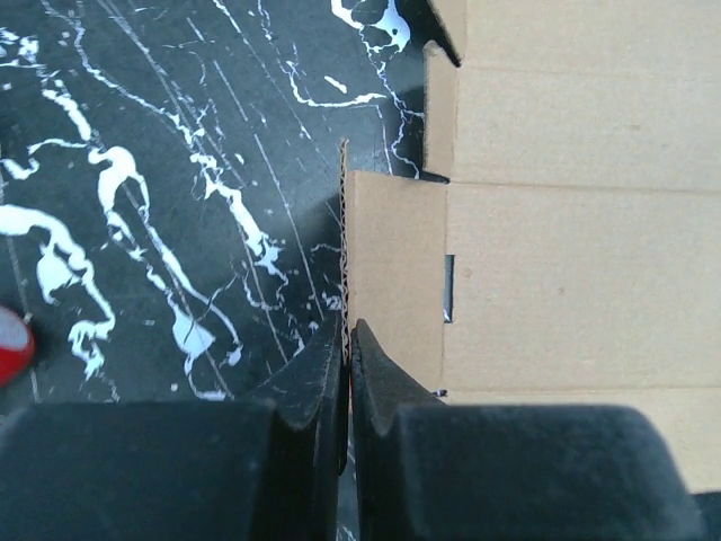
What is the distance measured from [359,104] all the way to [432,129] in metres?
0.033

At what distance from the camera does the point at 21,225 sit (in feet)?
0.589

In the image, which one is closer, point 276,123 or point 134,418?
point 134,418

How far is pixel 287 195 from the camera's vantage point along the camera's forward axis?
0.188m

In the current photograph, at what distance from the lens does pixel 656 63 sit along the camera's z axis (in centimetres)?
19.2

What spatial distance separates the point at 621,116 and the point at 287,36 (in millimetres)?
149

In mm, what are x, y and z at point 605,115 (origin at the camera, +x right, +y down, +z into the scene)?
(111, -69, 191)

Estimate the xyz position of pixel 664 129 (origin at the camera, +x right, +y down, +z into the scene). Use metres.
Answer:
(0.138, -0.064, 0.193)

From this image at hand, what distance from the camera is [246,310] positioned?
7.41 inches

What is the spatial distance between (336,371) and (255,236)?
0.105m

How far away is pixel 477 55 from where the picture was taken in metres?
0.187

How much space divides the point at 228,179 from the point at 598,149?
0.528 ft

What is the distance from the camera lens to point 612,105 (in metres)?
0.191

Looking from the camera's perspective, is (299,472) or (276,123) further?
(276,123)

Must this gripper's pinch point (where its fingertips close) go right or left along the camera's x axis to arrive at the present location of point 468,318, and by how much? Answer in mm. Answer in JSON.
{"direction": "right", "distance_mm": 52}

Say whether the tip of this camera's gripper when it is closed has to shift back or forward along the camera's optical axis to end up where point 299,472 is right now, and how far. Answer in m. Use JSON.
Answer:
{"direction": "back", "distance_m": 0.100}

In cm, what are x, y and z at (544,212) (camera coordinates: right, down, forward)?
(8.4, -2.7, 19.1)

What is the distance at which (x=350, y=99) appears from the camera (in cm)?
18.9

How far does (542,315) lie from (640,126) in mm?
93

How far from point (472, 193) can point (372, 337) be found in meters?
0.097

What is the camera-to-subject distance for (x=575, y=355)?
195 mm

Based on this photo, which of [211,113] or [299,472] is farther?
[211,113]

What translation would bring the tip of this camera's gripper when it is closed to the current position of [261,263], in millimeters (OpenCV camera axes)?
(-37, -23, 39)

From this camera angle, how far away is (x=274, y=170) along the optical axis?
0.187m

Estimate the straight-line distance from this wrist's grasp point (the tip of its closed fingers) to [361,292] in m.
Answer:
0.033
